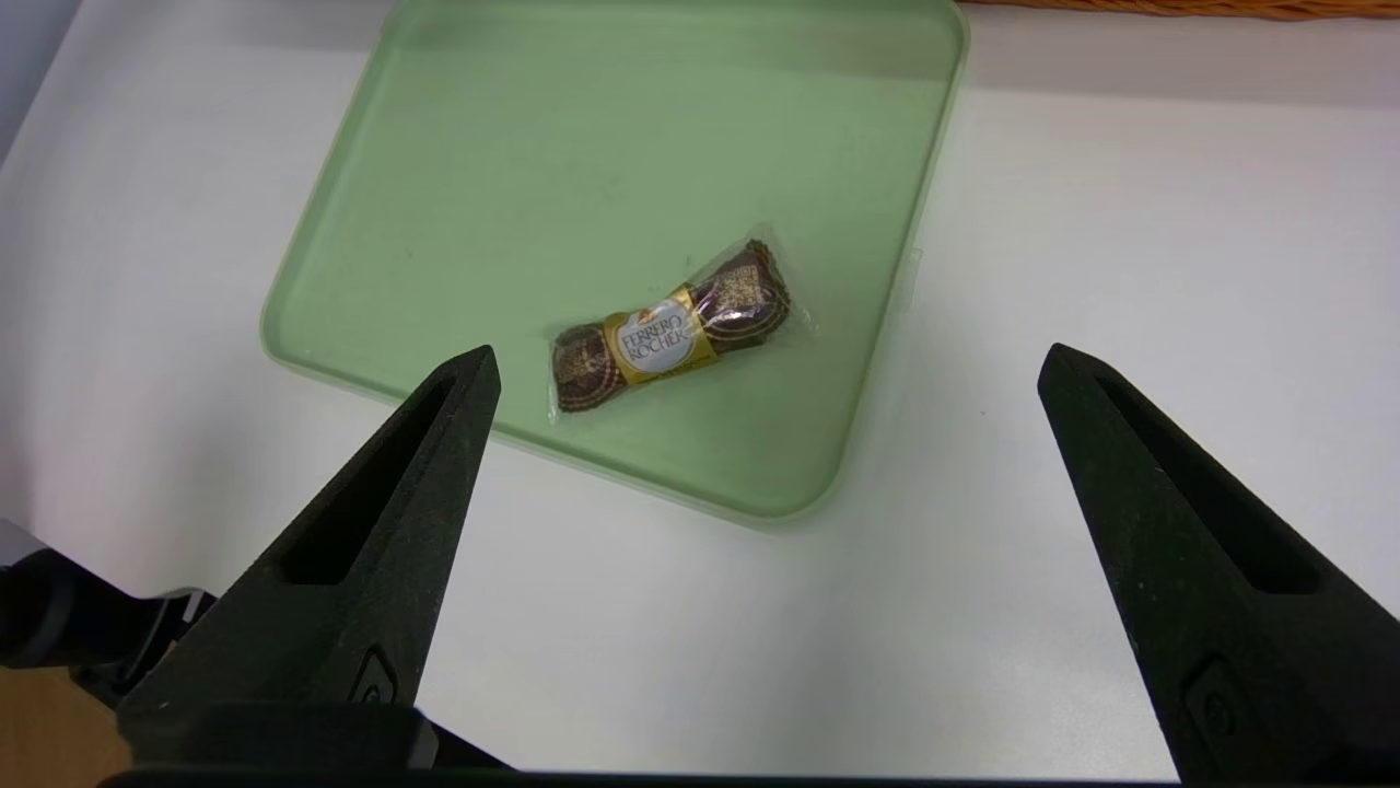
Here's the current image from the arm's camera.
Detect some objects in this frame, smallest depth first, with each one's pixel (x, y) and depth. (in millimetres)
1. ferrero rocher chocolate pack: [744, 297], 311 mm
2. green plastic tray: [505, 175], 419 mm

